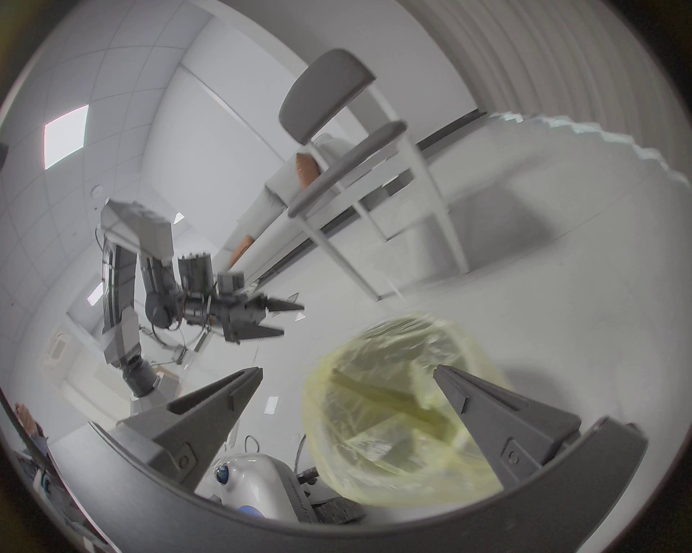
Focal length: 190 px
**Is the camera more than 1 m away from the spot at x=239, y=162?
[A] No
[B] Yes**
[B]

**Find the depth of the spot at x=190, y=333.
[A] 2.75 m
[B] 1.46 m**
[A]

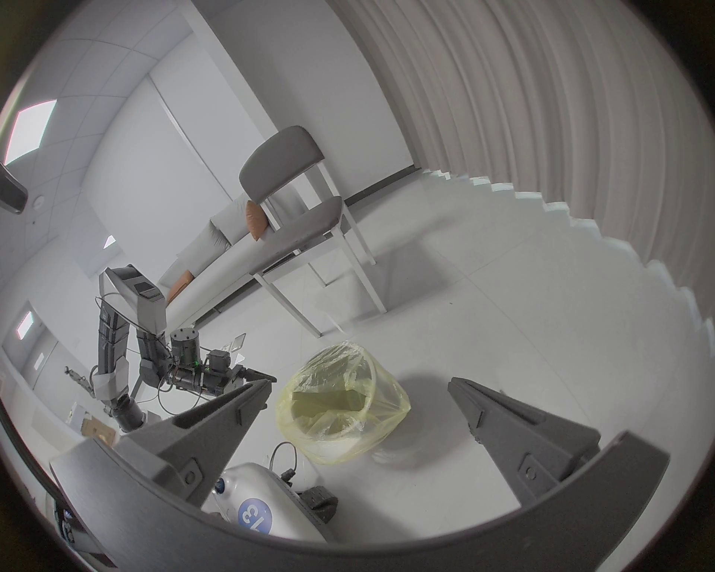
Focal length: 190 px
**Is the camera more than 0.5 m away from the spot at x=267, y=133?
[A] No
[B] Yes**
[B]

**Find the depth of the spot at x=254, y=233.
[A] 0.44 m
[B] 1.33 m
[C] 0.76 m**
[B]

